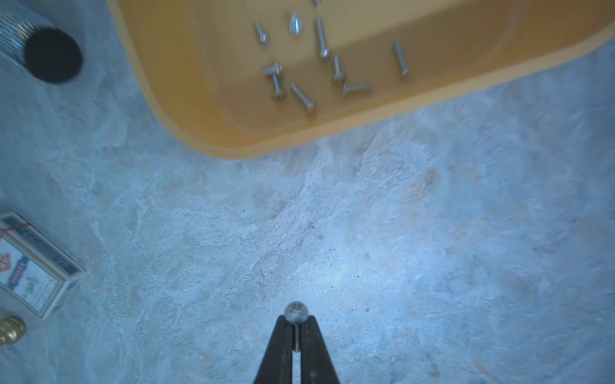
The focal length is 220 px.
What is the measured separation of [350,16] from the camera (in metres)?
0.144

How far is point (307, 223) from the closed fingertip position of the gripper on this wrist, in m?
0.094

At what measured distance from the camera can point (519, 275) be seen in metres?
0.178

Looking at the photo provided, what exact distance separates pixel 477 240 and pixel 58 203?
374 millimetres

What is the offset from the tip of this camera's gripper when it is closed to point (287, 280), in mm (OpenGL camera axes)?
(-13, -21, -104)

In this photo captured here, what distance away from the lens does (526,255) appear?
0.572ft

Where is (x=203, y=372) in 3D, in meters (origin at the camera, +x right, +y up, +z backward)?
(-0.106, -0.176, -0.233)

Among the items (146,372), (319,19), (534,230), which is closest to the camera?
(319,19)

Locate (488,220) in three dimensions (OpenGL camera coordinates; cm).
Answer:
(14.9, -1.6, -17.0)

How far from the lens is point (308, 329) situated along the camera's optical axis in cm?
8.1

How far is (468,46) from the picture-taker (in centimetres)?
14.2

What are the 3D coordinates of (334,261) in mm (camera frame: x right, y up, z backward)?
(29, -52, -190)

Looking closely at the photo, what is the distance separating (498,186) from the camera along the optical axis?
0.537 ft

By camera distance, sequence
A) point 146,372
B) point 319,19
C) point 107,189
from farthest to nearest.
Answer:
point 146,372 > point 107,189 > point 319,19

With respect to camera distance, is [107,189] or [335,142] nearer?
[335,142]

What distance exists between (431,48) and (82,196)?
1.014 ft

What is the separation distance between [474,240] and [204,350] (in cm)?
27.5

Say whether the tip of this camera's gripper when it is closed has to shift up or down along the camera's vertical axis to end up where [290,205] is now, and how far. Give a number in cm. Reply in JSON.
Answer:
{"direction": "up", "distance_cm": 4.5}

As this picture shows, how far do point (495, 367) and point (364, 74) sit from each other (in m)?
0.273

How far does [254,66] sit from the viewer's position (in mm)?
157

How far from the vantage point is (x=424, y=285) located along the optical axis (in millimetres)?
188

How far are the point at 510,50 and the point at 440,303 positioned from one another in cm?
18.5

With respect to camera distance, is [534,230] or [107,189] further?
[107,189]

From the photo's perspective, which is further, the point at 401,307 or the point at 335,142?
the point at 401,307

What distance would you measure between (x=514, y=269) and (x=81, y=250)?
1.299 feet

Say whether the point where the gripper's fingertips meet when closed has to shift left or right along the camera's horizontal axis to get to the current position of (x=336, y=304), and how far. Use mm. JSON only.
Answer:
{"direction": "right", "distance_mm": 32}

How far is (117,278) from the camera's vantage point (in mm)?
216
